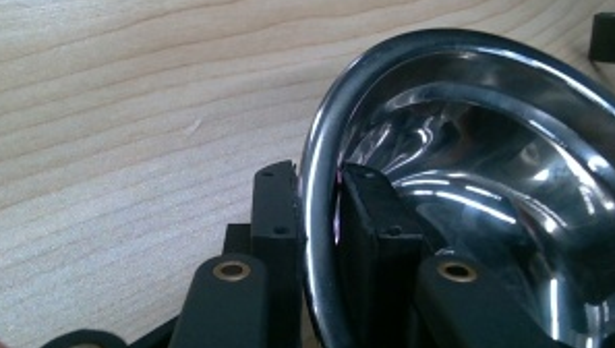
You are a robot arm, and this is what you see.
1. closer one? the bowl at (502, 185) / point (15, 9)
I'd say point (15, 9).
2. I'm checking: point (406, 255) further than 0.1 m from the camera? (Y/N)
N
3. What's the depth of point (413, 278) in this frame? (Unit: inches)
Roughly 3.0 in from the viewpoint.
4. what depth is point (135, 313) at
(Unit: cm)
Close to 11.0 cm.
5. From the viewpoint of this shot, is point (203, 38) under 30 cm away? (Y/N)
Y
